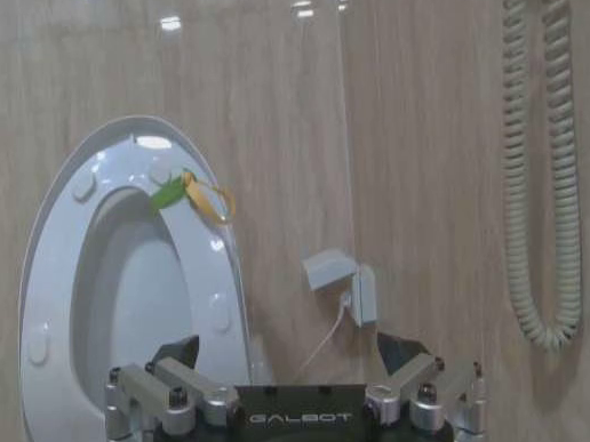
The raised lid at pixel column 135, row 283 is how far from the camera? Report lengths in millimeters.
Around 679 mm.

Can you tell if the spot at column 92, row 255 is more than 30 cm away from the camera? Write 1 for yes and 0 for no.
1

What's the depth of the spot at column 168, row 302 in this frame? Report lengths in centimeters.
Around 67.8 cm.

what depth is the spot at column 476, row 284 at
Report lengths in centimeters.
Around 48.2 cm.

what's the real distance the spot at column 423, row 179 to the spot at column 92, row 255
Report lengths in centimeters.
Around 56.9 cm.

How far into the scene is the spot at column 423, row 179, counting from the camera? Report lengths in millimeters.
Around 600 mm.

